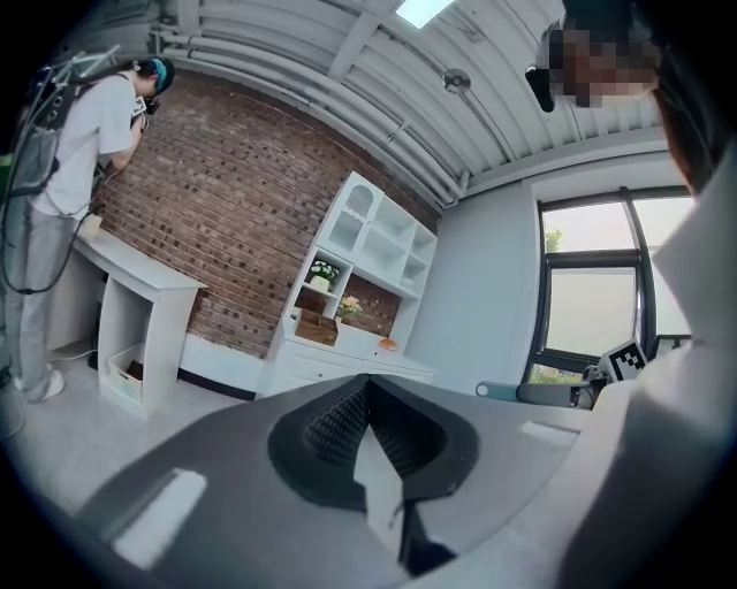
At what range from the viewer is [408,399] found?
0.217ft

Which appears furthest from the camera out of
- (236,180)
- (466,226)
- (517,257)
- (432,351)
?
(466,226)

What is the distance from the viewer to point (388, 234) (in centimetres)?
160.7

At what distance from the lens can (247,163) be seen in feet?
3.373

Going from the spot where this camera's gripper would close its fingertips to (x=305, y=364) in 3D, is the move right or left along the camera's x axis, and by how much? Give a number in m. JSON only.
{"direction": "left", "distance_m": 0.277}

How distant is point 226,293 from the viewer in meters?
1.040

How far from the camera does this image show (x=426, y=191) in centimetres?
181.1

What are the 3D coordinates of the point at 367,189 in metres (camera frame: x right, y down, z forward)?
(0.005, -0.773, 1.220)

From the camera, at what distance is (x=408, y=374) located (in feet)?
3.286

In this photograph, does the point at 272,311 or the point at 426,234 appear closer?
the point at 272,311

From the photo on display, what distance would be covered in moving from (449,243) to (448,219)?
1.356 ft

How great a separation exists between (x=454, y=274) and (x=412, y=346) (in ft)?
2.907

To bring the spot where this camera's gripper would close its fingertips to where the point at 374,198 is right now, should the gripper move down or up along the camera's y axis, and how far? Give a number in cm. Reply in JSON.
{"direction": "up", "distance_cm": 76.2}

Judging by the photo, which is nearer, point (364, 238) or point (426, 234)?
point (364, 238)

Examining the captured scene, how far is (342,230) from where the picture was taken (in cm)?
115.6

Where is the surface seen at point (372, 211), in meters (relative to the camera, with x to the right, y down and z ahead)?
(0.040, -0.595, 1.238)

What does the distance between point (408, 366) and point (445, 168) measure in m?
2.243

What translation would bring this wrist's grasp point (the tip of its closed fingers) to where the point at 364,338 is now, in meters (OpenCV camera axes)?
(-0.032, 0.371, 1.366)

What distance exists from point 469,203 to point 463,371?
191.3 cm

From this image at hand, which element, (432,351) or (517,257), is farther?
(432,351)

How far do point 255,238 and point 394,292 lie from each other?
1251 millimetres

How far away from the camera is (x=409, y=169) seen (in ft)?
5.379

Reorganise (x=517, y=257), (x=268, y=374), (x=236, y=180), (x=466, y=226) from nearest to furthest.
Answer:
1. (x=268, y=374)
2. (x=236, y=180)
3. (x=517, y=257)
4. (x=466, y=226)

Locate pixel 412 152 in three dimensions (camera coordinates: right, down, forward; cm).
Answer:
(46.7, -141.6, 147.7)

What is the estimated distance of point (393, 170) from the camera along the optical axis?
1742mm

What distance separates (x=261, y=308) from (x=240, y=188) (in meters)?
0.943

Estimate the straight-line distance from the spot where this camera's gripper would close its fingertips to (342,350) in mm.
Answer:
784
